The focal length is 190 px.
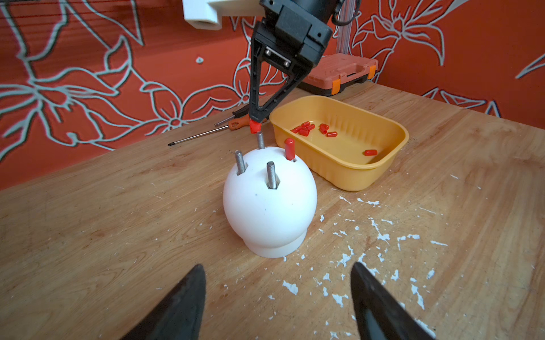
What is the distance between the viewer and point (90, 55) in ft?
1.283

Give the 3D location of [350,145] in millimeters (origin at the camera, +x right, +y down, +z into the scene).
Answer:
(163, -39, 416)

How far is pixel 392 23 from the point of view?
644 millimetres

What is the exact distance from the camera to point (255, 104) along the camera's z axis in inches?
8.60

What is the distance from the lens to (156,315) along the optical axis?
0.065 meters

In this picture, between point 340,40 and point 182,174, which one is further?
point 340,40

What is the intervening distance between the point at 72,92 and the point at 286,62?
48.6 centimetres

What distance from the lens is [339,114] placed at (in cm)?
44.3

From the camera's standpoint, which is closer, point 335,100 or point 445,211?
point 445,211

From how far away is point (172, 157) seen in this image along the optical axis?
42.7 cm

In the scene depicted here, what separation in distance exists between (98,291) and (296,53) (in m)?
0.343

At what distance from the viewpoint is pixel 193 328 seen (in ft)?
0.275

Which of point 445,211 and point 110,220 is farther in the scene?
point 110,220

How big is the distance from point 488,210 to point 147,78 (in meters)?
0.706

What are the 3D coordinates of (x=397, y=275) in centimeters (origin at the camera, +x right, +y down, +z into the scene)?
(14.4, 12.4, 22.7)

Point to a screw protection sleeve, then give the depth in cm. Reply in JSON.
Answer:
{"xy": [254, 127], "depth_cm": 23.2}

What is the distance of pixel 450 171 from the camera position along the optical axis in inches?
13.64

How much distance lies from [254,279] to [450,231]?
0.273 m
